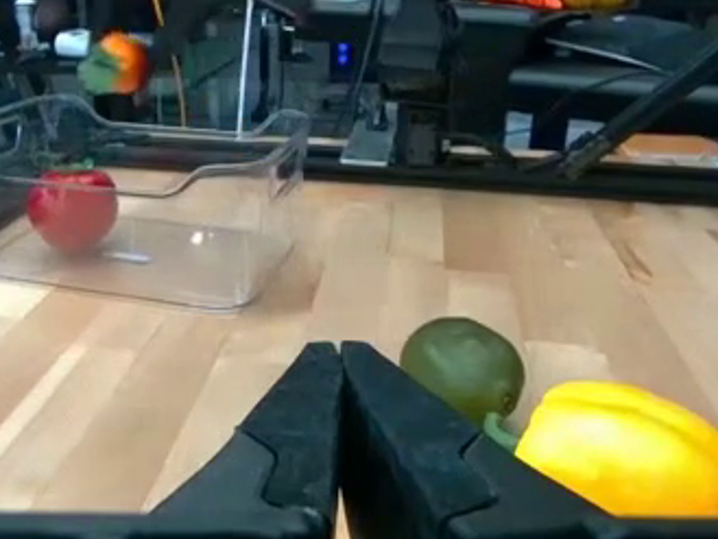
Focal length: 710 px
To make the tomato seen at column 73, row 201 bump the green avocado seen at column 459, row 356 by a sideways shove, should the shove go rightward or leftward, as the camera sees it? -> rightward
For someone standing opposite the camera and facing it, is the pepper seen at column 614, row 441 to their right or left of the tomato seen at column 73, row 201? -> left
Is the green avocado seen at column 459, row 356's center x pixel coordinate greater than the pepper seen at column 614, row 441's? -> no
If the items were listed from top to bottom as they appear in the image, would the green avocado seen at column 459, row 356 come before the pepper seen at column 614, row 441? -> yes
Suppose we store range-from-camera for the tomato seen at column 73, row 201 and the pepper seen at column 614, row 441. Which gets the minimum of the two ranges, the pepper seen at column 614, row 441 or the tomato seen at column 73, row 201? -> the pepper
